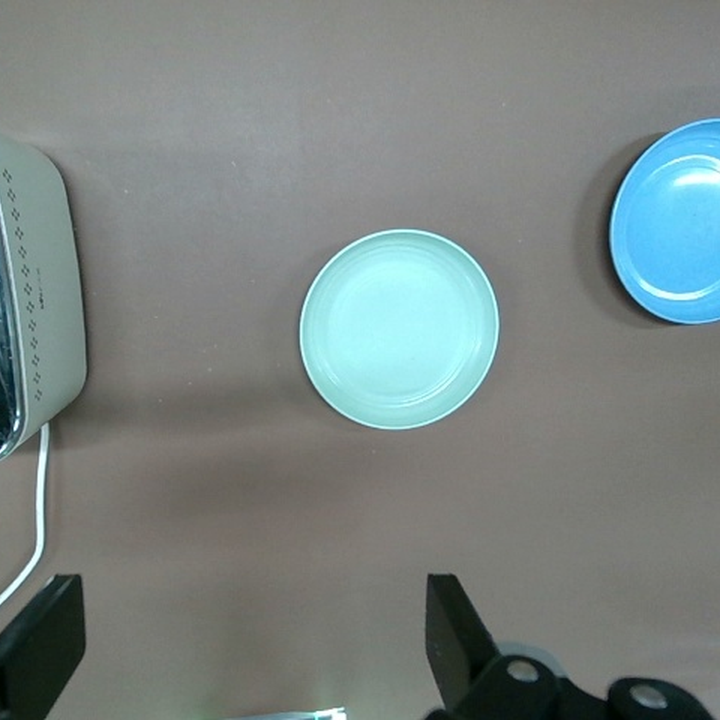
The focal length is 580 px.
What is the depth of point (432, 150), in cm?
56.3
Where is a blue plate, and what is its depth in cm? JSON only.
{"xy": [690, 210], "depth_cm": 58.4}
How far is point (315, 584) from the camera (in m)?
0.642
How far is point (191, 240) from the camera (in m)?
0.563
